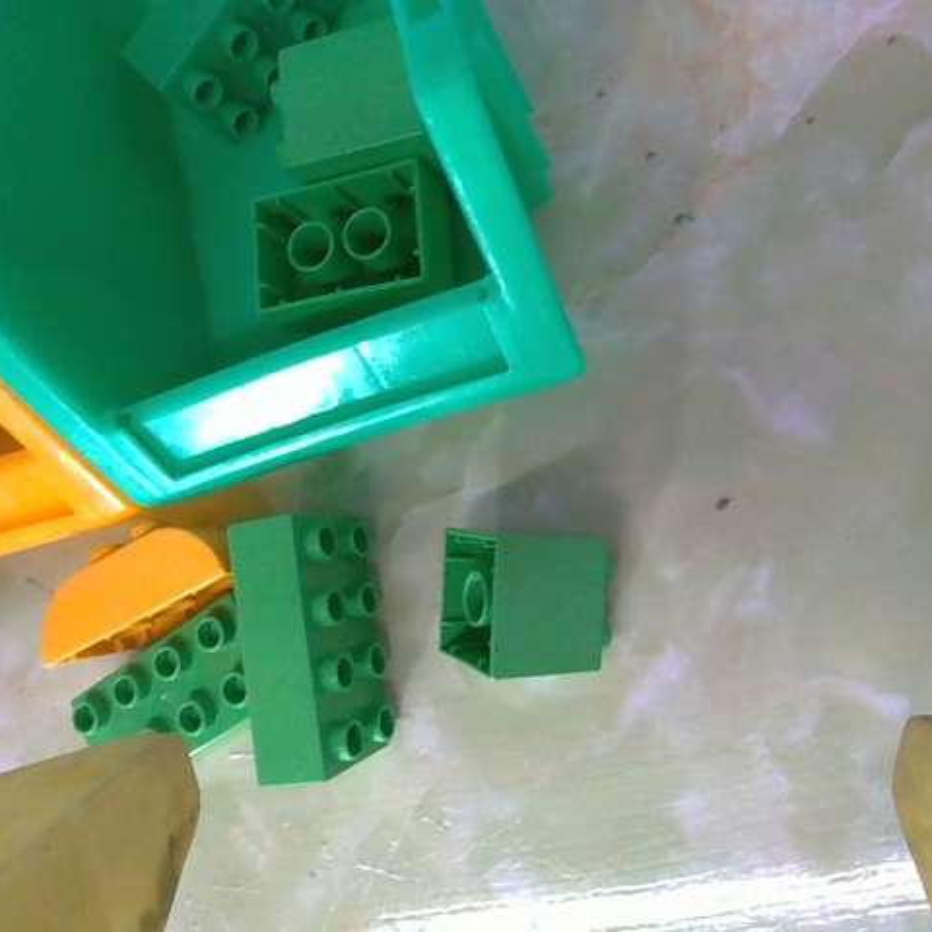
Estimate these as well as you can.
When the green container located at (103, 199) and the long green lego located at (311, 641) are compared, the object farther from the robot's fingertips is the green container.
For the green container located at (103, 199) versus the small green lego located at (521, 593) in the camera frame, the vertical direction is up.
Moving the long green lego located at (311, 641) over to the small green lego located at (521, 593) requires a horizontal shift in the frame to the right.
